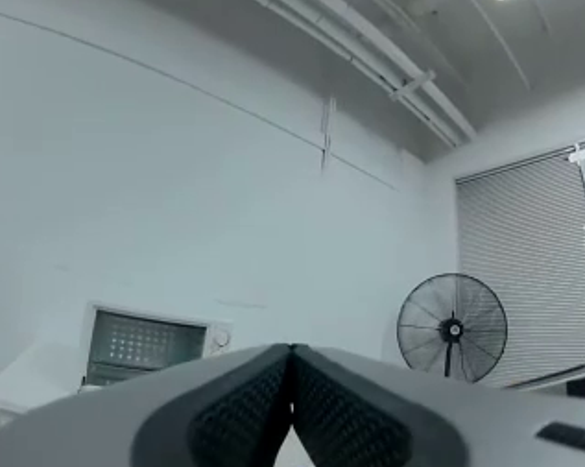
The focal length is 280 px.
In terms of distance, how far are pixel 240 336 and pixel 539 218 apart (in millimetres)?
2236

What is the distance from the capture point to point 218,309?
51.53 inches

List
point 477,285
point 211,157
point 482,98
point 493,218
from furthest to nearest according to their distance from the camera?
point 482,98 → point 493,218 → point 477,285 → point 211,157

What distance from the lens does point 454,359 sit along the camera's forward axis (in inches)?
66.25

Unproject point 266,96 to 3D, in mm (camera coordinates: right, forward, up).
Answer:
(-164, 1654, 877)

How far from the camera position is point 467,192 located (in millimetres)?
2234

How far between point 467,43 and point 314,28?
76.32 inches

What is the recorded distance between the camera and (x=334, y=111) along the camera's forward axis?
2.000 m

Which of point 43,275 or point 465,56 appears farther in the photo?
point 465,56

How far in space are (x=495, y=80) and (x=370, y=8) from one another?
1426 millimetres

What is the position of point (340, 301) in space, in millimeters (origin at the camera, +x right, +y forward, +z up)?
(305, 1750, -437)

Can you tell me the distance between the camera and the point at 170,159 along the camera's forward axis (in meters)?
1.263

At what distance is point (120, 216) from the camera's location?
110.5 centimetres

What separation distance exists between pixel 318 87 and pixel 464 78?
1.787 meters

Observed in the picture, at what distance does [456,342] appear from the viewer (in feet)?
5.576

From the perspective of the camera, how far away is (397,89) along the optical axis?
1856mm

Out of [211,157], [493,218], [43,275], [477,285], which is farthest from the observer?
[493,218]

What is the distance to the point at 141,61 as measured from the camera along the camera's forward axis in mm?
1210

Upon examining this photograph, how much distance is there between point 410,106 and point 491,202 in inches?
41.44

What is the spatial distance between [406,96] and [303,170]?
1067 mm

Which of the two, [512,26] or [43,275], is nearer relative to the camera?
[43,275]

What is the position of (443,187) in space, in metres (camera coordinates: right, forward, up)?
(1.429, 2.424, 0.417)

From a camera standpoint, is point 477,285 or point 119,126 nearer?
point 119,126
